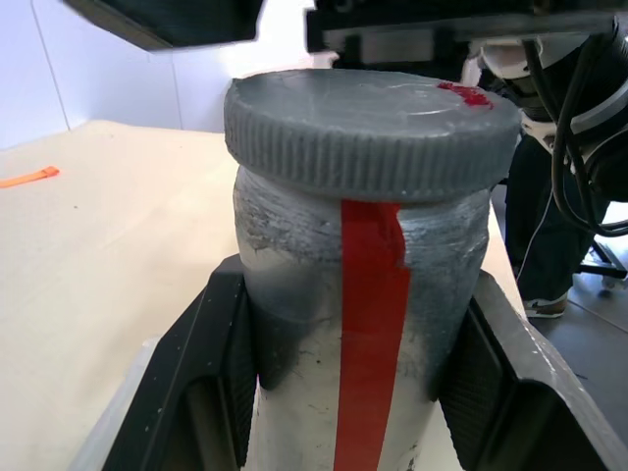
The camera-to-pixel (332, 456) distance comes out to seventy-seven millimetres.
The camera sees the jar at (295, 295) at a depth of sixty-one millimetres.
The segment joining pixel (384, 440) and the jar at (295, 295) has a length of thirty-seven millimetres.
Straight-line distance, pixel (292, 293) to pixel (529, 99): two hundred forty-nine millimetres.
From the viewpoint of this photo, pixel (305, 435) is seventy-six millimetres away.
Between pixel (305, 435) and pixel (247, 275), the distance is thirty-five millimetres.
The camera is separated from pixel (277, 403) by seventy-eight millimetres.
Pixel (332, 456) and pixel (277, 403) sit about fifteen millimetres from each other.
